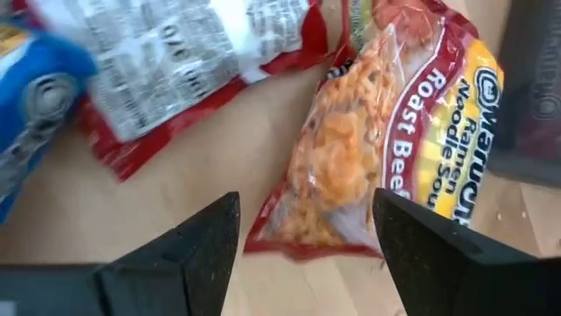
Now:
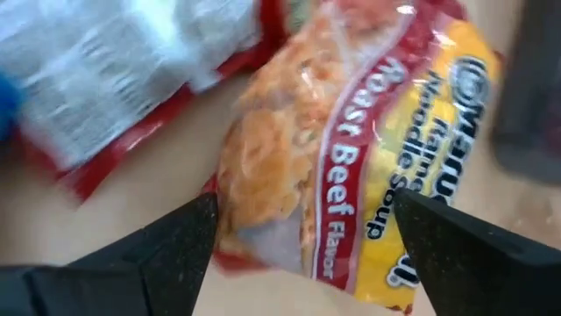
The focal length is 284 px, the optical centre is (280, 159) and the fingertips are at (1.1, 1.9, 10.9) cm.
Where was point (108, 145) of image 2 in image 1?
[164, 123]
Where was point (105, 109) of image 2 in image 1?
[169, 89]
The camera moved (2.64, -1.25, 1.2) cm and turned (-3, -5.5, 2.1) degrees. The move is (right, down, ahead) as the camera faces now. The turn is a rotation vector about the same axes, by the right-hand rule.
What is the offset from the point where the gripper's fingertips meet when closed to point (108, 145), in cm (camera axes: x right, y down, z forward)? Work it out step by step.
Match in image 1: (164, 123)
Lens distortion: small
With the camera's turn undone = (164, 123) rotated by (3, 5.5, -2.1) degrees = (193, 113)
Parallax in x = 193 - 108 = 85 px
Pixels from centre = 193 - 280 = -87 px
Depth = (focal length * move right - pixels from centre * move ahead) / parallax = (284 * 2.64 - (-87) * 1.2) / 85 = (749.76 - (-104.4)) / 85 = 854.16 / 85 = 10.0 cm
Right of the camera = (x - centre x) * depth / focal length = (108 - 280) * 10.0 / 284 = -6.1 cm
Down from the camera = (y - centre y) * depth / focal length = (145 - 159) * 10.0 / 284 = -0.5 cm
Offset = (right, down, depth) - fingertips = (-6.1, -0.5, 10.0) - (1.1, 1.9, 10.9) = (-7.2, -2.4, -0.9) cm
Would the fingertips close on that exact spot? no
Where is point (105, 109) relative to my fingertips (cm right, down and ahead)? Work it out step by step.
Match in image 1: (169, 89)
Lens distortion: small
With the camera's turn undone = (169, 89) rotated by (3, 5.5, -2.1) degrees = (195, 79)
Parallax in x = 195 - 105 = 90 px
Pixels from centre = 195 - 280 = -85 px
Depth = (focal length * move right - pixels from centre * move ahead) / parallax = (284 * 2.64 - (-85) * 1.2) / 90 = (749.76 - (-102)) / 90 = 851.76 / 90 = 9.5 cm
Right of the camera = (x - centre x) * depth / focal length = (105 - 280) * 9.5 / 284 = -5.9 cm
Down from the camera = (y - centre y) * depth / focal length = (109 - 159) * 9.5 / 284 = -1.7 cm
Offset = (right, down, depth) - fingertips = (-5.9, -1.7, 9.5) - (1.1, 1.9, 10.9) = (-7.0, -3.6, -1.4) cm
Would the fingertips close on that exact spot? no
